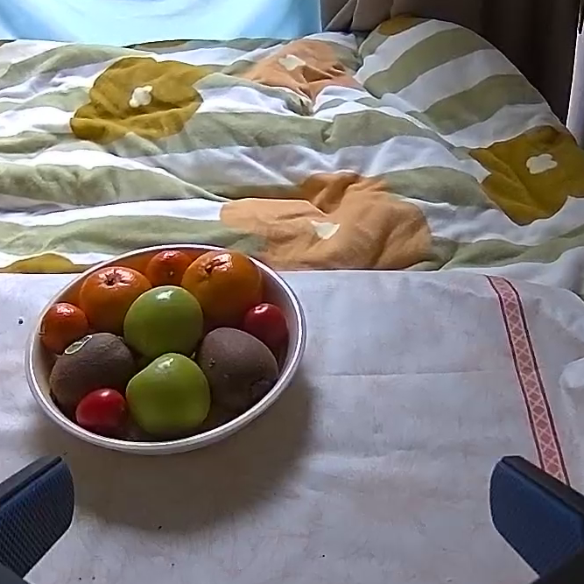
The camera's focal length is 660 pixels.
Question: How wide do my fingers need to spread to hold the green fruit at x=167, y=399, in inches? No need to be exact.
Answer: approx. 2 inches

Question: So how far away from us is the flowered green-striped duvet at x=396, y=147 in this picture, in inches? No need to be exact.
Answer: approx. 38 inches

